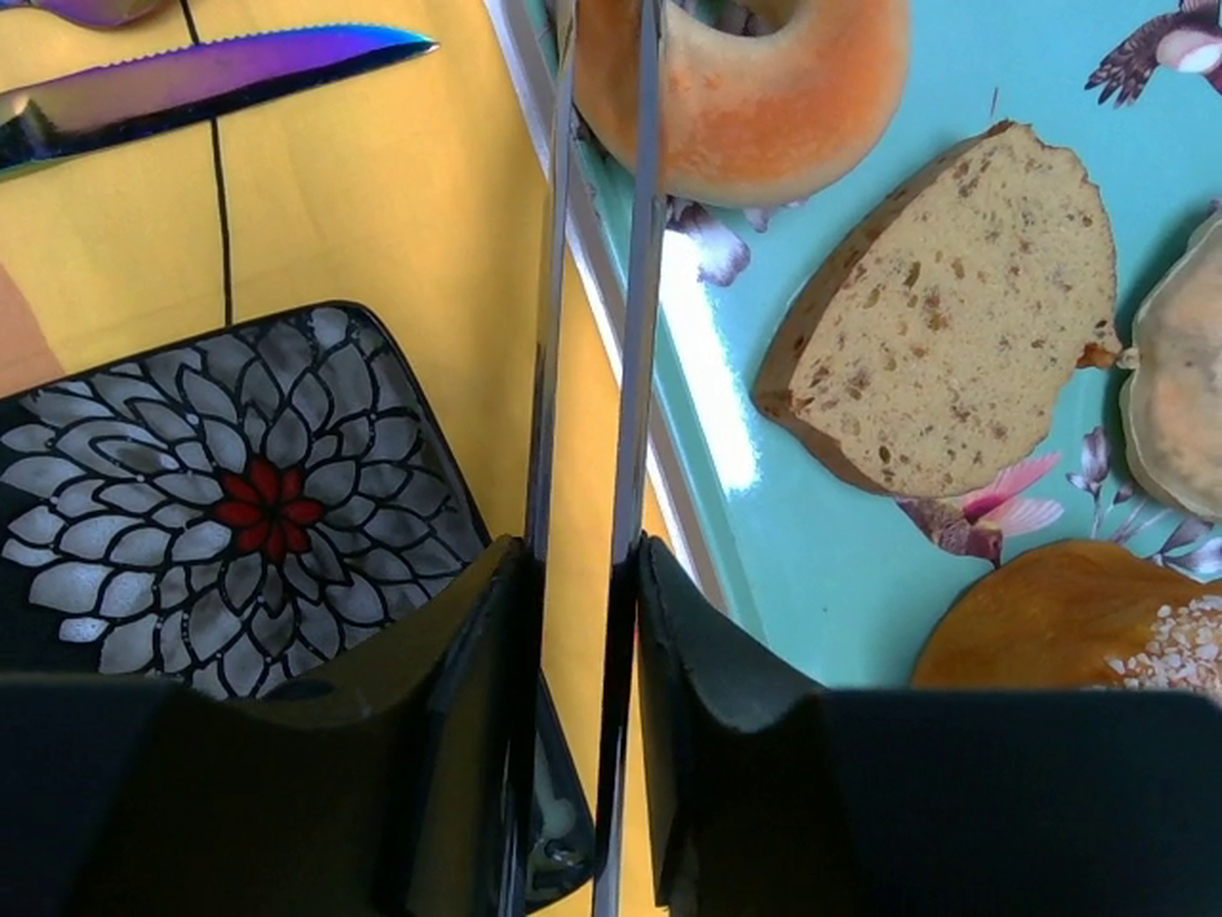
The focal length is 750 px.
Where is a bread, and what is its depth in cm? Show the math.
Pixel: (919, 363)
Edges: (830, 468), (1085, 177)
Span in pixels = √((1085 − 830)² + (468 − 177)²) = 387 px
True span ≈ 11.2 cm
Depth = focal length × true span / span in pixels = 750 × 11.2 / 387 = 21.7 cm
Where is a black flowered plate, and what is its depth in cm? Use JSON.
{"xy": [231, 501], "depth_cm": 21.0}
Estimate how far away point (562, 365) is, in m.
0.22
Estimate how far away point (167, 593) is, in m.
0.21
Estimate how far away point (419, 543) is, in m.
0.21
